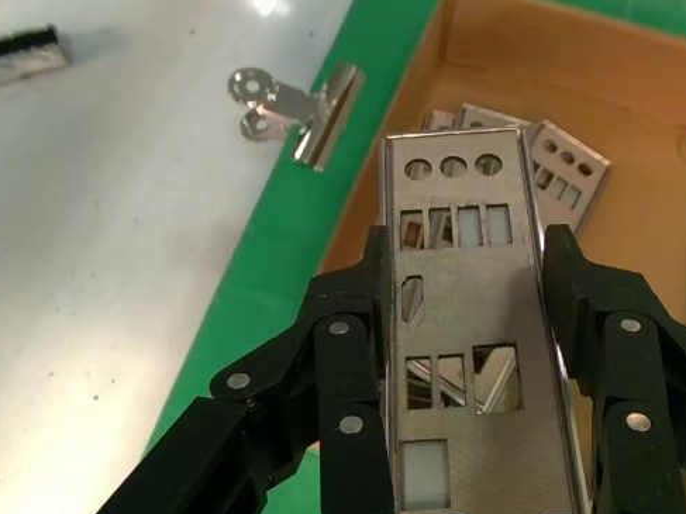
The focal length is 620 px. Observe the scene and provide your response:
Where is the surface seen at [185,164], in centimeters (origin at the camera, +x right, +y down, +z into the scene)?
(-9.5, -5.7, 38.8)

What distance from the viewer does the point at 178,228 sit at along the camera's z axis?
366mm

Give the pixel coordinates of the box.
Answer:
[617, 69]

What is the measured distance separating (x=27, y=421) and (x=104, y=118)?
0.19 meters

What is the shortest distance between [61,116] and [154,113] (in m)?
0.06

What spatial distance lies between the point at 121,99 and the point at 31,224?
0.324ft

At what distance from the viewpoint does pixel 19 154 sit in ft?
1.32

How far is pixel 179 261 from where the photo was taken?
356 mm

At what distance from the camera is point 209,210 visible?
0.37 metres

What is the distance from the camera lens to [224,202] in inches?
14.61

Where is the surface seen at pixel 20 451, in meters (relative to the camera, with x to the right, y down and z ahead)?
(-0.151, 0.092, 0.316)

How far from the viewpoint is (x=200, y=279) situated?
1.144 feet

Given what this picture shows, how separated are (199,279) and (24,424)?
0.347 feet

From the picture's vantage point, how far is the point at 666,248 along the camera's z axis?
0.32 meters

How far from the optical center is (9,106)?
420 mm

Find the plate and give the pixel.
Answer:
[462,311]
